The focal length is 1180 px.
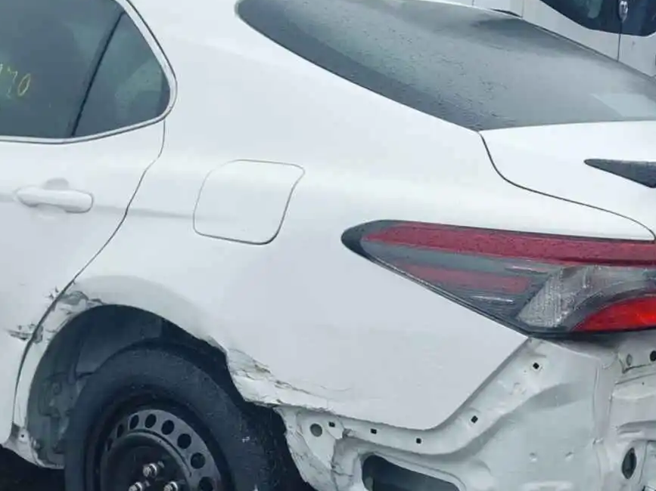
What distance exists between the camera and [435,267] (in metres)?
2.40

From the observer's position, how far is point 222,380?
9.16 ft

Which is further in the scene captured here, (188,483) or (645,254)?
(188,483)

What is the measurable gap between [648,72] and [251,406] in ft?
15.1

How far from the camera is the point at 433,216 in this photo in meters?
2.44

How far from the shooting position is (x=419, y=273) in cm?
241

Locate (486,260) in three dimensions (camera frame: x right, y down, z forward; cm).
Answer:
(31, 3, 236)

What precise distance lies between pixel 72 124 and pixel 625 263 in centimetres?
160

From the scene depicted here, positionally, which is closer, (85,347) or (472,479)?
(472,479)

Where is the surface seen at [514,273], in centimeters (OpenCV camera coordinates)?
(36, 6, 233)

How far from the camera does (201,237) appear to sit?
108 inches

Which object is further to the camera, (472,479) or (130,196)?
(130,196)

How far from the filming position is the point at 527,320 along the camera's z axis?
2.29 metres

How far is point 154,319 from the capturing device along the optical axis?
3.03 m

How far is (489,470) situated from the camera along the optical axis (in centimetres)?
233

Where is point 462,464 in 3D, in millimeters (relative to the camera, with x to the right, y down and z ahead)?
(271, 443, 2373)

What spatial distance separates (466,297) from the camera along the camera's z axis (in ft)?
7.72

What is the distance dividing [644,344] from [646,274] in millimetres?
148

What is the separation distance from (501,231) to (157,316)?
0.95m

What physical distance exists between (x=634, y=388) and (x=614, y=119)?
89cm

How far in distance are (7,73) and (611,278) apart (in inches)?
76.9
